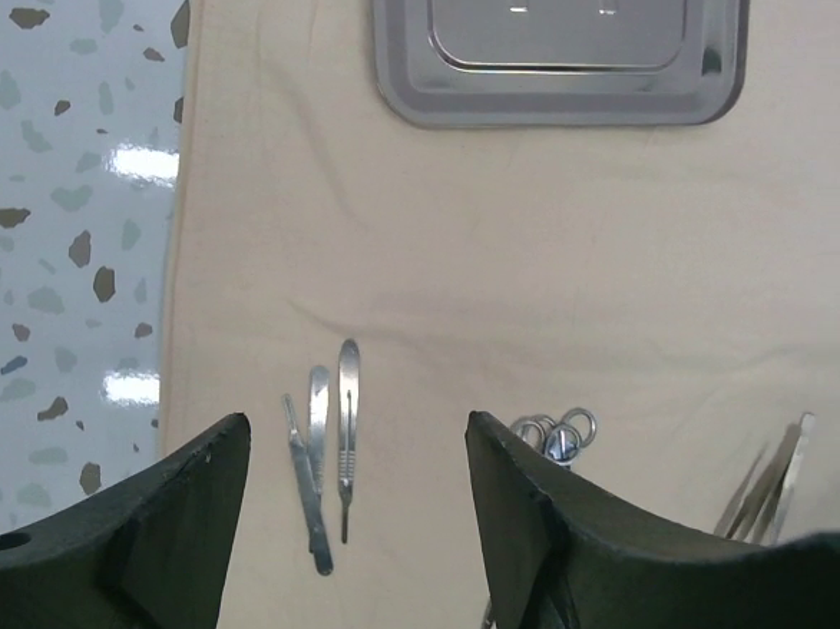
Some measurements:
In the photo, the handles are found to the left of the gripper.
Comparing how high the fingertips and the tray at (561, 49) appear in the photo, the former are lower.
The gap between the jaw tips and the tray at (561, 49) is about 30.2 cm.
